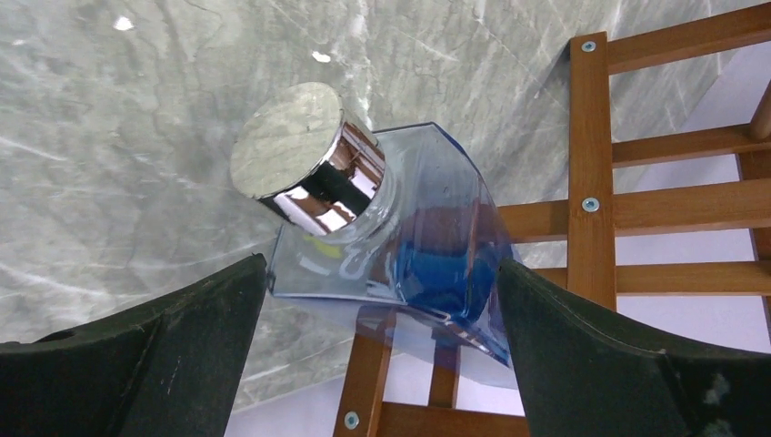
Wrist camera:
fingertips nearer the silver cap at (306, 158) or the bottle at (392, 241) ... the bottle
